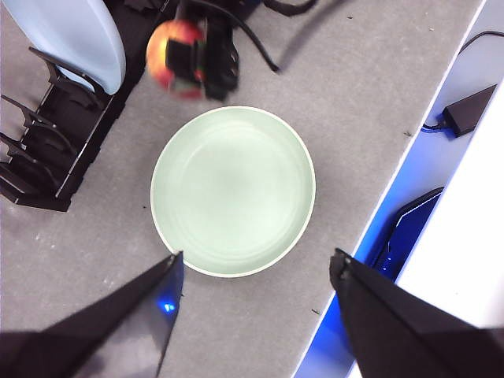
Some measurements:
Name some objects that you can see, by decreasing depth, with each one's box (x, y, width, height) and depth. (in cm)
- black power adapter: [438, 85, 58, 52]; 103.3 cm
- black dish rack: [0, 0, 176, 211]; 50.5 cm
- light blue plate: [2, 0, 124, 94]; 43.5 cm
- light green plate: [150, 106, 165, 171]; 43.3 cm

